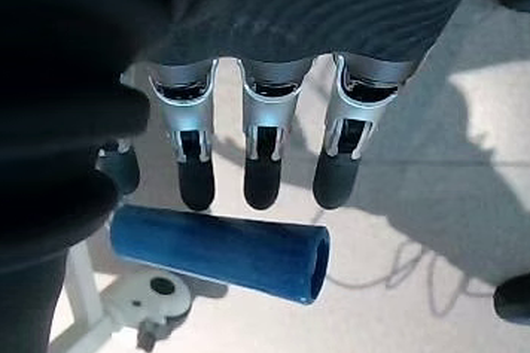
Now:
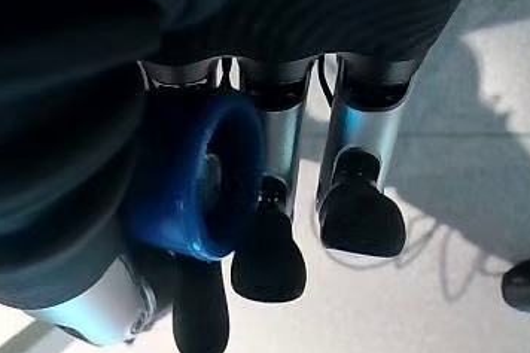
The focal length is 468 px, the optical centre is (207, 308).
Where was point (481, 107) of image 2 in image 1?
[472, 139]
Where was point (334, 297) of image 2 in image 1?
[336, 310]
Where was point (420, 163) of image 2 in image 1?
[417, 188]
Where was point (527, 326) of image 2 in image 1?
[517, 337]
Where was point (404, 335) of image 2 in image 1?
[403, 345]
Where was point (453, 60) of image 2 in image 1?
[445, 97]
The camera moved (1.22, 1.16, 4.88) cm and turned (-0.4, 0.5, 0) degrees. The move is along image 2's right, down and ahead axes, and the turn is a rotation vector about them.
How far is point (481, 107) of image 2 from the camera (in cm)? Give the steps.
Match in image 1: (472, 139)
Lens distortion: small
Without the rotation = (472, 139) rotated by (0.4, -0.5, 0) degrees = (467, 136)
Parallax in y = 136 - 107 = 29 px
Pixels from centre = 136 - 308 = -172 px
Depth = (focal length * move down - pixels from centre * move ahead) / parallax = (468 * 1.16 - (-172) * 4.88) / 29 = (542.88 - (-839.36)) / 29 = 1382.24 / 29 = 47.7 cm
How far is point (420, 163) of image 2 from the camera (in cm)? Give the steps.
Match in image 1: (417, 188)
Lens distortion: small
Without the rotation = (417, 188) rotated by (0.4, -0.5, 0) degrees = (412, 185)
Parallax in y = 185 - 163 = 22 px
Pixels from centre = 185 - 308 = -123 px
Depth = (focal length * move down - pixels from centre * move ahead) / parallax = (468 * 1.16 - (-123) * 4.88) / 22 = (542.88 - (-600.24)) / 22 = 1143.12 / 22 = 52.0 cm
